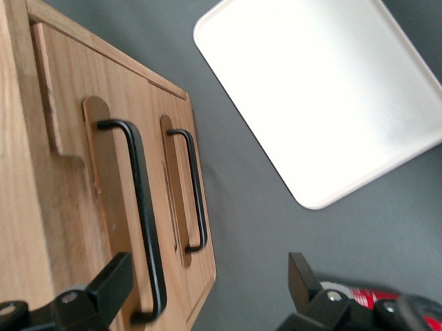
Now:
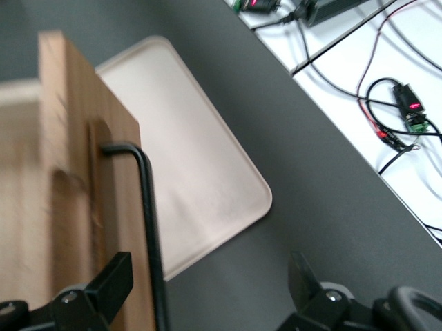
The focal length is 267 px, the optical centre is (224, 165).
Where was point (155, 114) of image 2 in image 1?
[315, 27]
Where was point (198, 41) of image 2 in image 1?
out of view
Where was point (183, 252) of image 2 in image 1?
[350, 173]
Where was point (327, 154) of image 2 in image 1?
out of view
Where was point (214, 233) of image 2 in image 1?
[384, 156]
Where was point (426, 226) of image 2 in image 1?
out of view
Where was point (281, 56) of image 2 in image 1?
out of view
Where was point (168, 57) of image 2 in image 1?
out of view
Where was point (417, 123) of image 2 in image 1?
out of view
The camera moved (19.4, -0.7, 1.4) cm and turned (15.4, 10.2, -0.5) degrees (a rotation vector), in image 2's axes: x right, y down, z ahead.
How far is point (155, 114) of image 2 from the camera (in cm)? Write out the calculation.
In image 1: (315, 27)
Lens distortion: small
Corrected for the turn = (315, 27) rotated by (-15.4, -10.2, 0.5) degrees = (259, 113)
Parallax in x = 259 − 155 = 104 px
Pixels from centre = 259 − 224 = 35 px
Depth = (focal length × move right − pixels from centre × move ahead) ÷ parallax = (267 × 19.4 − 35 × 1.4) ÷ 104 = (5179.8 − 49) ÷ 104 = 5130.8 ÷ 104 = 49.3 cm
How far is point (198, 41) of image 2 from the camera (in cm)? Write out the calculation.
In image 1: out of view, so can't triangulate
Depth by eye ≈ 51.7 cm
